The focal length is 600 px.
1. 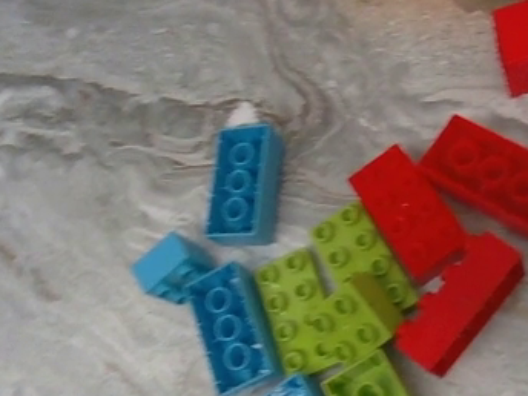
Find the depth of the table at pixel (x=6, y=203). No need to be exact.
Roughly 438 mm from the viewpoint.
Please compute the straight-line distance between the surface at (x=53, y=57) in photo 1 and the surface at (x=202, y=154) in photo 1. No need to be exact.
That's roughly 172 mm.
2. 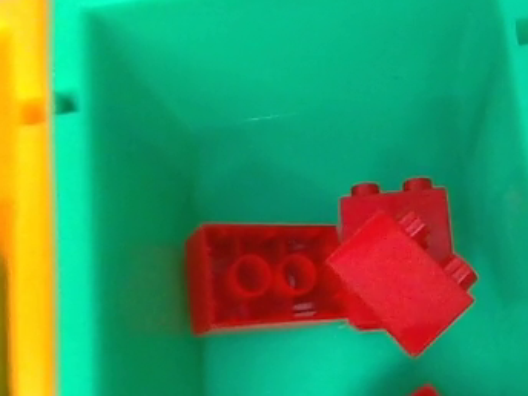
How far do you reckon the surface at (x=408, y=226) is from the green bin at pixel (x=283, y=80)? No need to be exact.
Best guess: 65 mm.
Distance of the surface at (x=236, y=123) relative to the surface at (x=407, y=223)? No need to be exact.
88 mm or so.
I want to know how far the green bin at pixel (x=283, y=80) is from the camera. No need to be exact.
191 mm, roughly.
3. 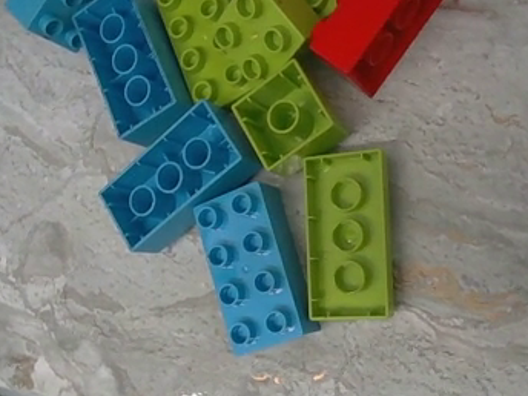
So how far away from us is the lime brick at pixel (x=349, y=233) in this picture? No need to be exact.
I'd say 232 mm.
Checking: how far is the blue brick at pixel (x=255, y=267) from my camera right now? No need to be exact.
Roughly 235 mm from the viewpoint.
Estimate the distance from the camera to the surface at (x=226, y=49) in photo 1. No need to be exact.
About 399 mm.
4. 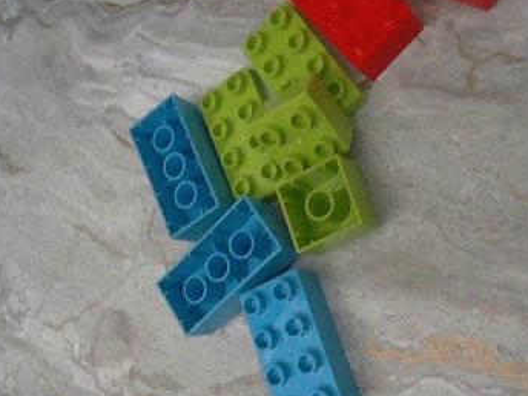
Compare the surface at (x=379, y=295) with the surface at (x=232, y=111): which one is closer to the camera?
Pretty sure it's the surface at (x=379, y=295).
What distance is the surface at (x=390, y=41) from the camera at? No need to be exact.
It's roughly 253 mm from the lens.
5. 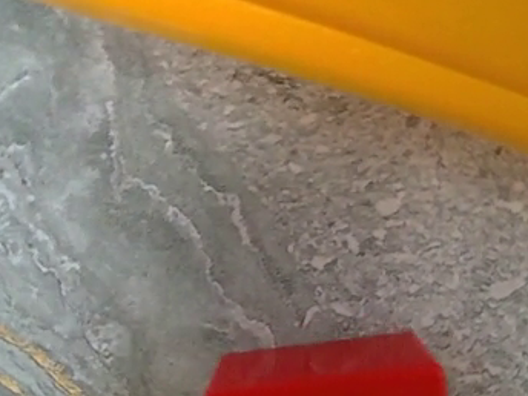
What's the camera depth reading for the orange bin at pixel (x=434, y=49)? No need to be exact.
Close to 57 mm.
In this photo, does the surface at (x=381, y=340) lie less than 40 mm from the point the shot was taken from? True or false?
false
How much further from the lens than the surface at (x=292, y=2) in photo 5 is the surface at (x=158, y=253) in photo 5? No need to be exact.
Around 36 mm, I think.
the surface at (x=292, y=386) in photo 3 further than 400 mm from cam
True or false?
false
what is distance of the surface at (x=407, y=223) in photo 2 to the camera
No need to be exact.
About 154 mm.
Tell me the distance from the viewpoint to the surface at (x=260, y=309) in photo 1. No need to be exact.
Maybe 303 mm.
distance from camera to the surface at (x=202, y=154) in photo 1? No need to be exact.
About 376 mm from the camera.
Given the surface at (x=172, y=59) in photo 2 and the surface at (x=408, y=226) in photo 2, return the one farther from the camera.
It would be the surface at (x=172, y=59) in photo 2.
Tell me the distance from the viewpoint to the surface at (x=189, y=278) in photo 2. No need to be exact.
191 mm, roughly.
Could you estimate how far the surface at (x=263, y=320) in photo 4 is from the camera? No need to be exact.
258 mm from the camera.
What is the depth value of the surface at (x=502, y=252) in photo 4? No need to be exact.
I'd estimate 227 mm.
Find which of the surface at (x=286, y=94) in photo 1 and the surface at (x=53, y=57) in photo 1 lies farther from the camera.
Farther: the surface at (x=53, y=57) in photo 1
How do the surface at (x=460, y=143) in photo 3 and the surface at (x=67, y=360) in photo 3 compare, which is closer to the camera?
The surface at (x=460, y=143) in photo 3 is closer.
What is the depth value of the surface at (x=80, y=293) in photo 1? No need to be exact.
Somewhere near 379 mm.
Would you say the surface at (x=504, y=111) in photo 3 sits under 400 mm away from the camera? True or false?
true
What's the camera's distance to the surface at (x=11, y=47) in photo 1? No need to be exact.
About 500 mm.
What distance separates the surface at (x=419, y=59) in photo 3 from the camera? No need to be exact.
236 mm or so.
